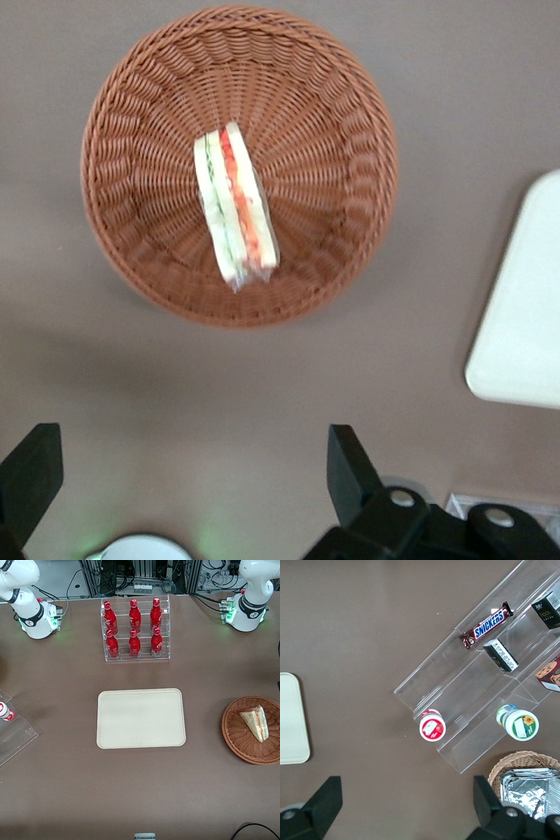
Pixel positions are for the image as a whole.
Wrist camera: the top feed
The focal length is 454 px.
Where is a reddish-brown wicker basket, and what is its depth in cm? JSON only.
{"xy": [124, 151], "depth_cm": 45.1}
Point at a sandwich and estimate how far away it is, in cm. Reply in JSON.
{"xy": [236, 208], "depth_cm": 39.0}
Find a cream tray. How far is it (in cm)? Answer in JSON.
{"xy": [542, 304], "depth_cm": 49.8}
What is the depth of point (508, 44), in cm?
41.4
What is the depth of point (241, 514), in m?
0.625
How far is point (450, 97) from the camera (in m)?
0.432
